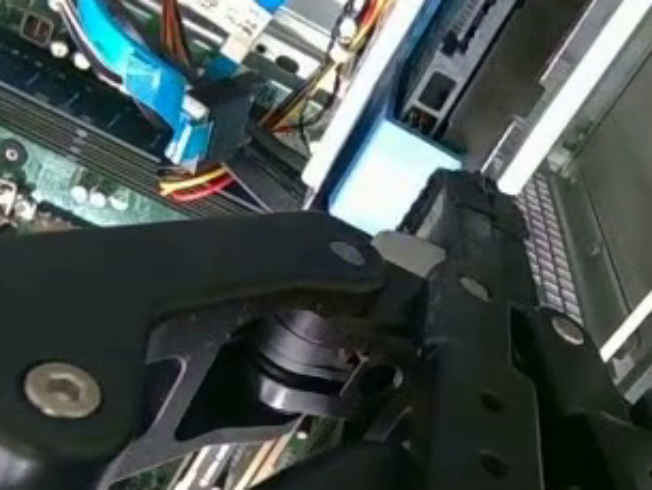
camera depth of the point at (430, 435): 3 in
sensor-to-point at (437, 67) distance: 7 in
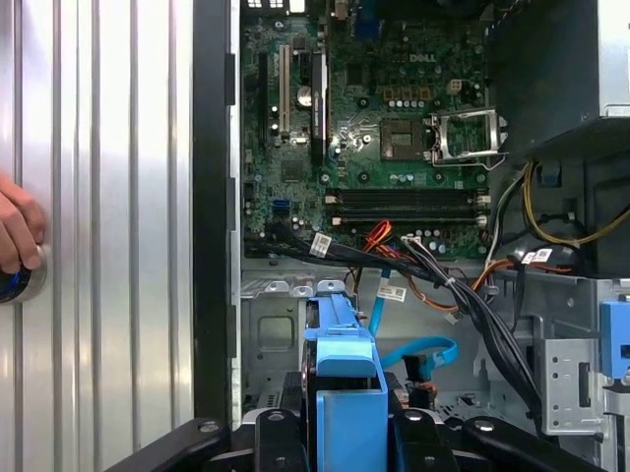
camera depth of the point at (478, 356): 13 in
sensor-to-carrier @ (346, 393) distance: 4 in
